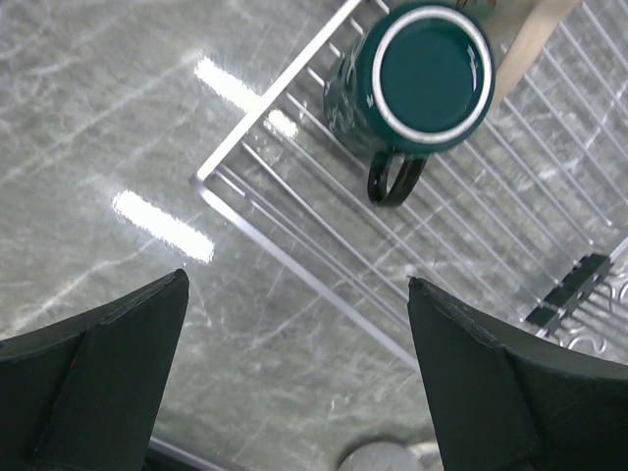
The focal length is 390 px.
Query: Which way do you tap the dark green mug seen at <408, 93>, left or right in this view, to close the gap between it and the cream mug seen at <528, 22>?
Result: right
Query: From the camera's view, does putting your hand on the left side of the cream mug seen at <528, 22> and pushing move the cream mug seen at <528, 22> toward the dark green mug seen at <408, 93>?
Result: no
